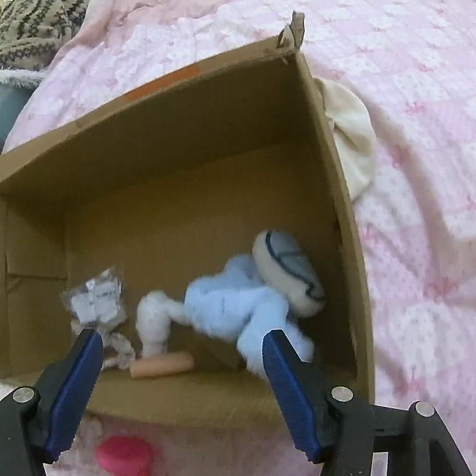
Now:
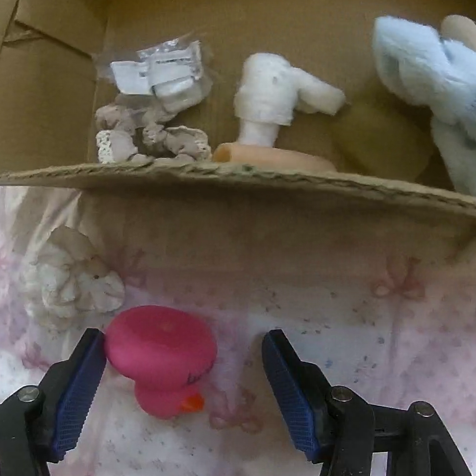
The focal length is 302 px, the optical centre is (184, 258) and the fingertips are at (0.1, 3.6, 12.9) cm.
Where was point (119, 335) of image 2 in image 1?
[102, 453]
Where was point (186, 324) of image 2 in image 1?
[134, 445]
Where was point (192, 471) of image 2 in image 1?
out of view
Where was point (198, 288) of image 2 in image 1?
[137, 430]
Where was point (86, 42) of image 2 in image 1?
[54, 268]
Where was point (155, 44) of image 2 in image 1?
[96, 275]
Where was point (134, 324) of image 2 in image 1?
[109, 448]
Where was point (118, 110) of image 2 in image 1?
[82, 326]
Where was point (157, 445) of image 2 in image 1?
out of view
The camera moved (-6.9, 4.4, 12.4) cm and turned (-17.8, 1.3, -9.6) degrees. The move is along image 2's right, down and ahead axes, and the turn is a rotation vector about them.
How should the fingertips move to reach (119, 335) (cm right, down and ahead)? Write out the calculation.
Same point in image 1: (102, 453)
Lens distortion: too large to triangulate
Depth ≈ 11.0 cm
Right of the camera ≈ -2.5 cm
Down from the camera ≈ 2.9 cm
From the fingertips = (right, down, depth) − fingertips = (-2.5, 2.9, 11.0) − (0.1, 3.6, 12.9) = (-2.6, -0.7, -1.9) cm
Between the fingers? maybe
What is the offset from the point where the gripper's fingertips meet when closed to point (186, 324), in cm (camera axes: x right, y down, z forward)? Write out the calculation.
Same point in image 1: (134, 445)
Lens distortion: too large to triangulate
Depth ≈ 11.7 cm
Right of the camera = (x − centre x) × depth / focal length = (186 − 184) × 11.7 / 302 = 0.1 cm
Down from the camera = (y − centre y) × depth / focal length = (324 − 258) × 11.7 / 302 = 2.6 cm
From the fingertips = (right, down, depth) − fingertips = (0.1, 2.6, 11.7) − (0.1, 3.6, 12.9) = (0.0, -1.0, -1.2) cm
Between the fingers? maybe
